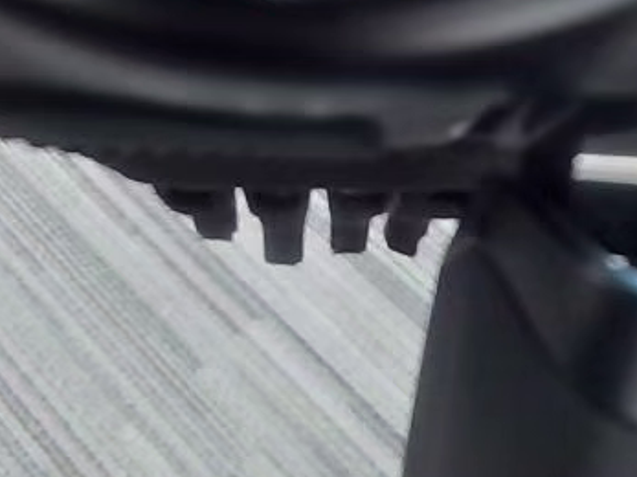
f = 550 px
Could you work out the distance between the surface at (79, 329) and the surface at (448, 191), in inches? Somewhere around 21.0 in.
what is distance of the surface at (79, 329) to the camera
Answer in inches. Roughly 20.9 in.
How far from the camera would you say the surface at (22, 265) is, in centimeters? The depth is 55.4 cm.
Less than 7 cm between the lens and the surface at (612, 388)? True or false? True
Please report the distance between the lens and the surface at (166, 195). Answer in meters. It's about 0.088 m away.
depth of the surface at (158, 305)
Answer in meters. The depth is 0.553 m.
